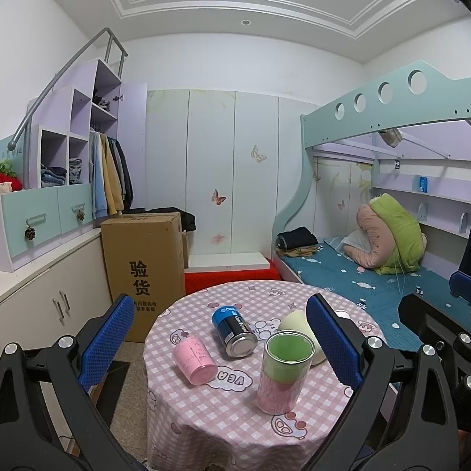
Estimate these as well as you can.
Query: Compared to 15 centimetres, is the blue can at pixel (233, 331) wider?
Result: no
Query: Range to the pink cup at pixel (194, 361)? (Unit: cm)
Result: 31.8 centimetres
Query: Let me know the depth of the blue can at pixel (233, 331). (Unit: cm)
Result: 38.9 centimetres
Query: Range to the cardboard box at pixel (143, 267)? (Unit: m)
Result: 1.196 metres
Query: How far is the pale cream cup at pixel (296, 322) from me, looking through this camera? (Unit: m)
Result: 0.391 metres
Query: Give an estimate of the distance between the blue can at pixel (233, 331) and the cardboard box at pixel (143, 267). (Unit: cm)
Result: 92.9 centimetres
